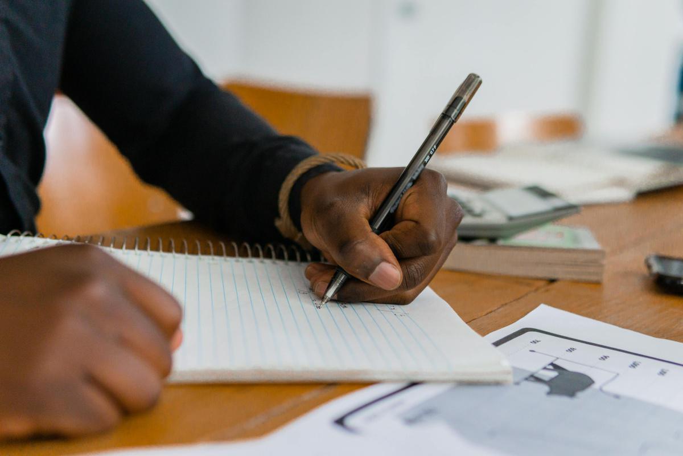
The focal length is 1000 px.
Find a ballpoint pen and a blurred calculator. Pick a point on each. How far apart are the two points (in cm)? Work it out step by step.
Ballpoint pen: pixel (414, 170), depth ≈ 54.9 cm
Blurred calculator: pixel (508, 211), depth ≈ 67.1 cm
Difference across the image ≈ 7.5 cm
Depth difference = 67.1 − 54.9 = 12.2 cm
Straight-line distance = √(difference across the image² + depth difference²) = √(7.5² + 12.2²) = 14.3 cm
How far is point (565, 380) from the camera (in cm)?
46.8
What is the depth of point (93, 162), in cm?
96.2
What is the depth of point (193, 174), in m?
0.718
